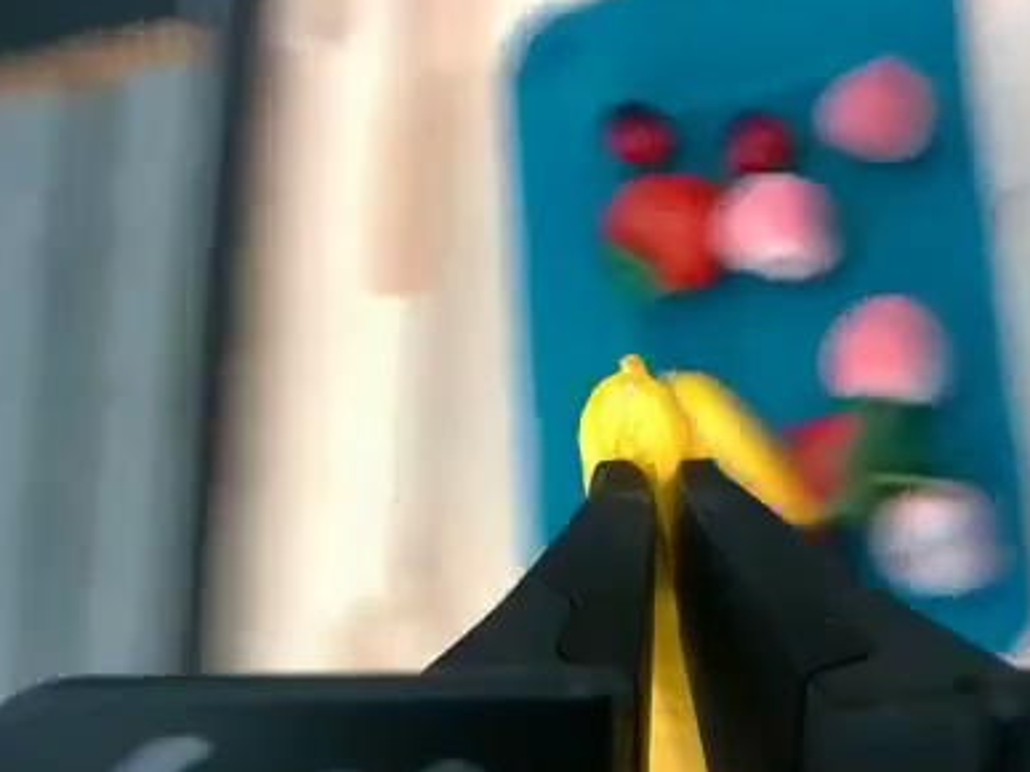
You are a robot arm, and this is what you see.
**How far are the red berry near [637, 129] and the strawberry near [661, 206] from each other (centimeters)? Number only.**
4

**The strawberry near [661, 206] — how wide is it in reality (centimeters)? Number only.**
3

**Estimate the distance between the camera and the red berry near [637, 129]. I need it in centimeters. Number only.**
29

